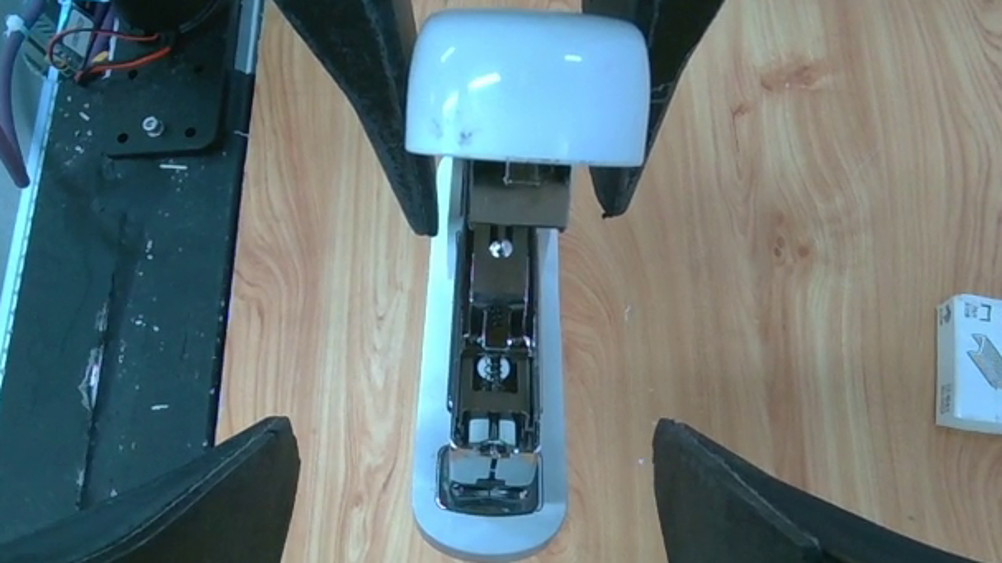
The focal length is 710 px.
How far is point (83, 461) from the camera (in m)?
0.347
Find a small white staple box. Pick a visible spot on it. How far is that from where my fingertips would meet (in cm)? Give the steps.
Where the fingertips would meet: pixel (444, 434), depth ≈ 14.9 cm
Small white staple box: pixel (987, 405), depth ≈ 27.9 cm
Forward = object depth − fingertip depth = 27.9 − 14.9 = 13.0 cm
Right of the fingertips ≈ 21.1 cm
Down from the fingertips ≈ 0.5 cm
Total distance = √(forward² + right² + down²) = √(13.0² + 21.1² + 0.5²) = 24.8 cm
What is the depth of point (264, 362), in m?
0.351
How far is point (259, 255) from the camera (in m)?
0.366
